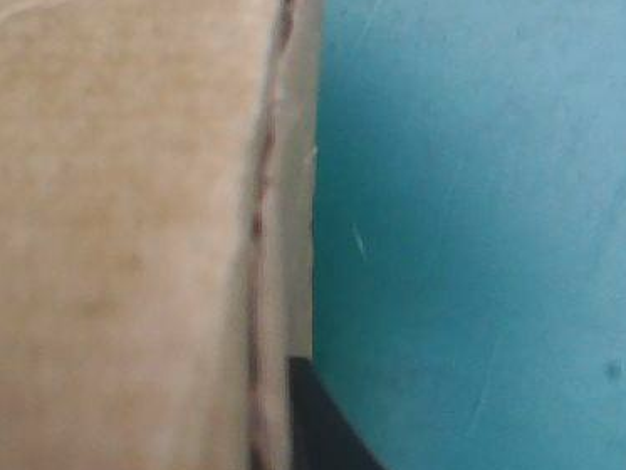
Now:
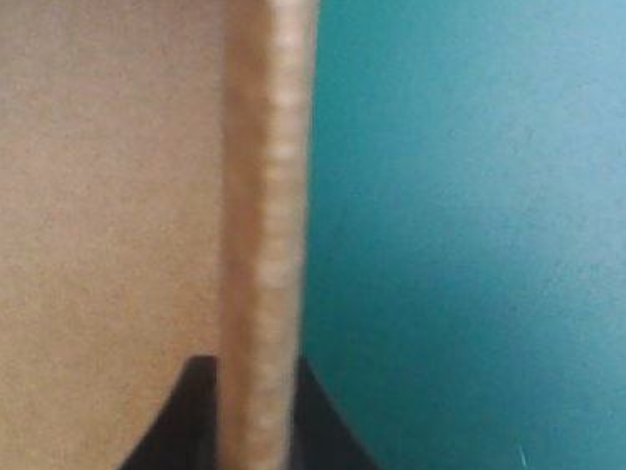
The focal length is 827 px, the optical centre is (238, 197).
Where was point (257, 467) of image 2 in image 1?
moved
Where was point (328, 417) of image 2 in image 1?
on the gripper
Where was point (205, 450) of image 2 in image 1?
on the gripper
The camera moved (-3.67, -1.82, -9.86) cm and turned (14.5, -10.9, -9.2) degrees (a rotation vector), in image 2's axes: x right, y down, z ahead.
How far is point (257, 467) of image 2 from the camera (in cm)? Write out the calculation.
In image 1: it moved, so can't triangulate
Depth by eye ≈ 7.9 cm
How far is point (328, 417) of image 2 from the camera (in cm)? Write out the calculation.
In image 1: it moves with the camera, so can't triangulate
Depth by eye ≈ 9.8 cm
